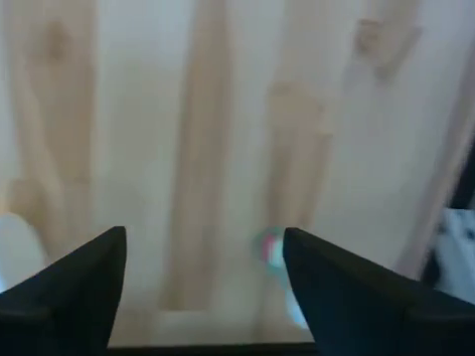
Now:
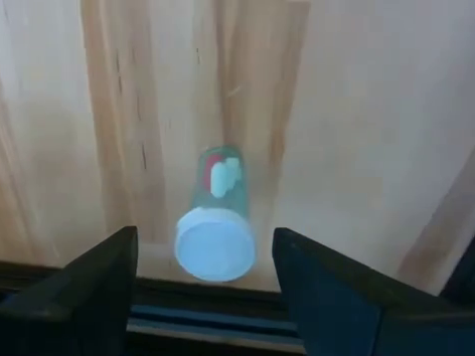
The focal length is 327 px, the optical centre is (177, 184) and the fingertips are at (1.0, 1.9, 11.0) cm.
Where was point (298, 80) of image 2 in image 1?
[322, 181]
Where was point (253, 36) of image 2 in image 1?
[295, 153]
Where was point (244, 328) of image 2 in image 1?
out of view
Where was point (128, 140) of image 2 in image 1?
[193, 223]
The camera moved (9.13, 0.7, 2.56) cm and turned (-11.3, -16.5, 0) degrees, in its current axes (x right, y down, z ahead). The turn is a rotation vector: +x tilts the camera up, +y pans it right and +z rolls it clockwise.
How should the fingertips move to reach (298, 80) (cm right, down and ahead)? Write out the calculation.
Match in image 1: (322, 181)
Lens distortion: small
With the camera's turn undone = (322, 181) rotated by (11.3, 16.5, 0) degrees = (461, 108)
Shift in x = 461 - 298 = 163 px
Pixels from centre = 461 - 177 = 284 px
Depth = (focal length * move right - pixels from centre * move ahead) / shift = (327 * 9.13 - 284 * 2.56) / 163 = (2985.51 - 727.04) / 163 = 2258.47 / 163 = 13.9 cm
Right of the camera = (x - centre x) * depth / focal length = (298 - 177) * 13.9 / 327 = 5.1 cm
Down from the camera = (y - centre y) * depth / focal length = (80 - 184) * 13.9 / 327 = -4.4 cm
Offset = (right, down, depth) - fingertips = (5.1, -4.4, 13.9) - (1.0, 1.9, 11.0) = (4.1, -6.3, 2.9) cm
Would closing now pinch that exact spot? no
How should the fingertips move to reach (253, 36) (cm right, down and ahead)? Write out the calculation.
Match in image 1: (295, 153)
Lens distortion: small
With the camera's turn undone = (295, 153) rotated by (11.3, 16.5, 0) degrees = (427, 74)
Shift in x = 427 - 253 = 174 px
Pixels from centre = 427 - 177 = 250 px
Depth = (focal length * move right - pixels from centre * move ahead) / shift = (327 * 9.13 - 250 * 2.56) / 174 = (2985.51 - 640) / 174 = 2345.51 / 174 = 13.5 cm
Right of the camera = (x - centre x) * depth / focal length = (253 - 177) * 13.5 / 327 = 3.1 cm
Down from the camera = (y - centre y) * depth / focal length = (36 - 184) * 13.5 / 327 = -6.1 cm
Offset = (right, down, depth) - fingertips = (3.1, -6.1, 13.5) - (1.0, 1.9, 11.0) = (2.1, -8.0, 2.5) cm
Would closing now pinch that exact spot? no
